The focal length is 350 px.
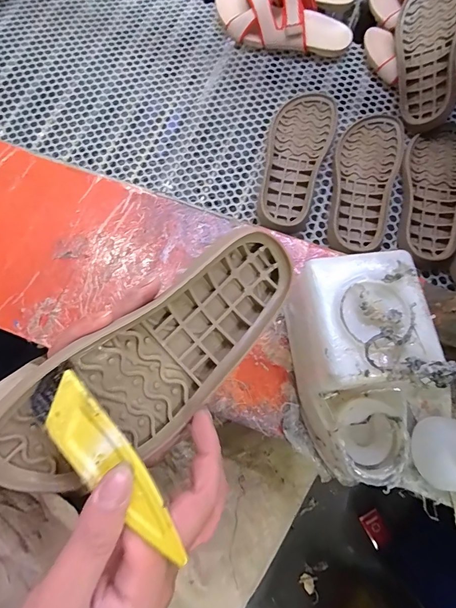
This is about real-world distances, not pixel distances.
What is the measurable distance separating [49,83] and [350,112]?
51.4cm

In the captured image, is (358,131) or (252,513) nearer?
(252,513)

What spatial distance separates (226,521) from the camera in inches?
16.69

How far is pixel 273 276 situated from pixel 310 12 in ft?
1.770

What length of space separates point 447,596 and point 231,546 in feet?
2.598

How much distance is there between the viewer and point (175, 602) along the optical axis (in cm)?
37.2

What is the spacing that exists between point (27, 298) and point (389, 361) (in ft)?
1.333

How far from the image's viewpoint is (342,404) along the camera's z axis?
0.366 m

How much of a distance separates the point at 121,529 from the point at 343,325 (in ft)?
0.705

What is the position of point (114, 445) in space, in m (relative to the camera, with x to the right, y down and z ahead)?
(-0.068, 0.084, 0.220)

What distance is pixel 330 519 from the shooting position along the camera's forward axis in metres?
1.055

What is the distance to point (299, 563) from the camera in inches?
40.70

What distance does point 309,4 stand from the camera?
0.559m

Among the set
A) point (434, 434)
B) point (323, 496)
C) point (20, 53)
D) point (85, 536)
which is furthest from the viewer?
point (323, 496)

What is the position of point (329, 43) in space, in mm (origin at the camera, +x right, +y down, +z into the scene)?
(170, -440, 564)

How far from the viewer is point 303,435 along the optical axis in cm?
39.7

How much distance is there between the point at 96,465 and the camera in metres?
0.220

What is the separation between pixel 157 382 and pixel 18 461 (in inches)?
3.88

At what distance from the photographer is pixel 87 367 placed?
240 mm

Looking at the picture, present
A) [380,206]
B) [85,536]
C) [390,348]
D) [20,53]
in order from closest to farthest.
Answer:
[85,536]
[390,348]
[380,206]
[20,53]

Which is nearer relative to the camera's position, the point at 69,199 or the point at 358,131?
the point at 69,199

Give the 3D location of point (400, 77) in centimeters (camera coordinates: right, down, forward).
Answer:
(27.9, -36.7, 54.5)

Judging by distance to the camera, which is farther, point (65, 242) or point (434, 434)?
point (65, 242)
